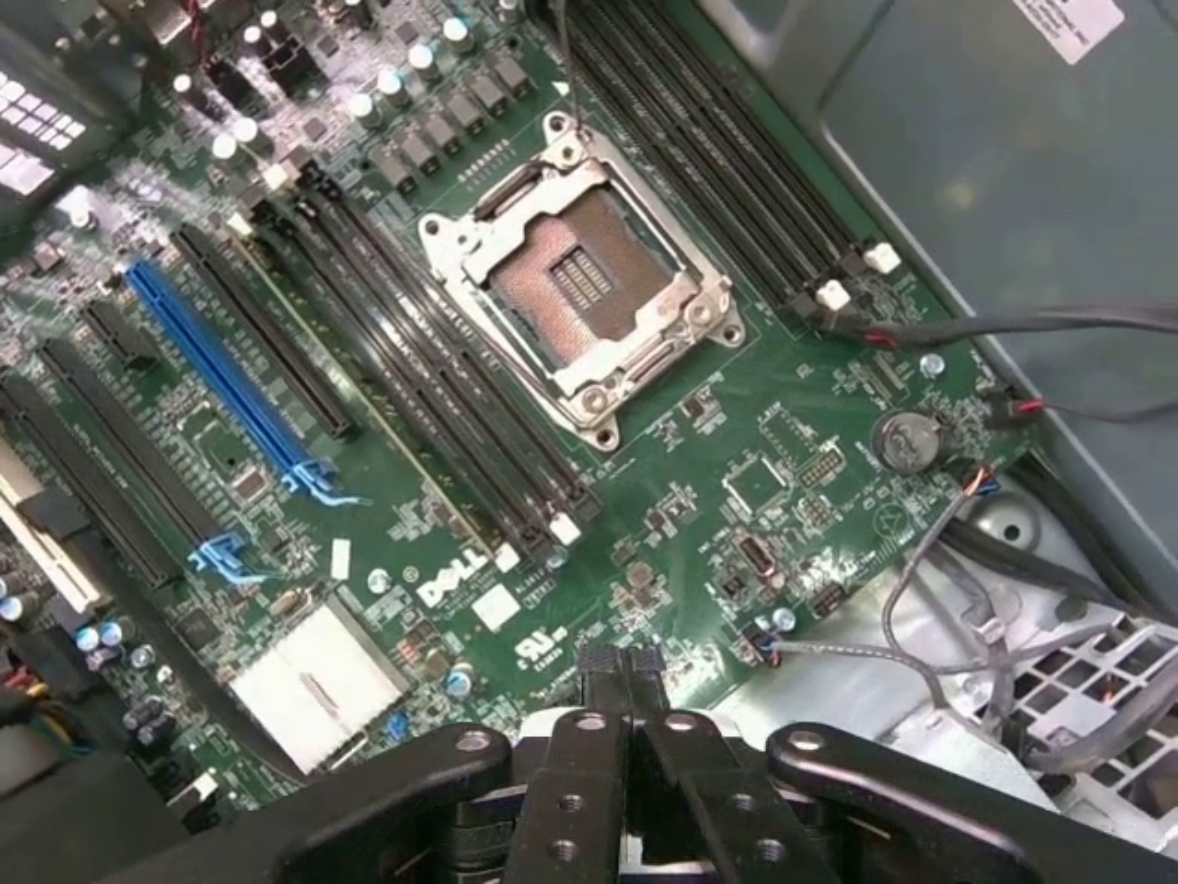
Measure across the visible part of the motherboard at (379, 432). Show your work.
Physical size: about 30.3 cm
Edges: (94, 670), (773, 104)
Size in pixels = sqrt((773 - 94)^2 + (670 - 104)^2) = 884 px
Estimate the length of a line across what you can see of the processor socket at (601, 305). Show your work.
Physical size: about 8.4 cm
Edges: (498, 182), (658, 373)
Size in pixels = sqrt((658 - 498)^2 + (373 - 182)^2) = 249 px
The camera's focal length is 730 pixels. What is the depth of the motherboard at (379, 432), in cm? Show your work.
Distance from the camera = focal length * physical size / size in pixels = 730 * 30.3 / 884 = 25.0 cm
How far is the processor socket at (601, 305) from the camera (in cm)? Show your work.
Distance from the camera = focal length * physical size / size in pixels = 730 * 8.4 / 249 = 24.6 cm
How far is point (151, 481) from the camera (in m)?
0.24
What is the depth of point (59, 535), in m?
0.23
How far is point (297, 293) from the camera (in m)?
0.23
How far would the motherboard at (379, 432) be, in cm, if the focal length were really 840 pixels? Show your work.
Distance from the camera = focal length * physical size / size in pixels = 840 * 30.3 / 884 = 28.8 cm
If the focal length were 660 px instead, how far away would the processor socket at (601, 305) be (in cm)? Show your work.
Distance from the camera = focal length * physical size / size in pixels = 660 * 8.4 / 249 = 22.3 cm
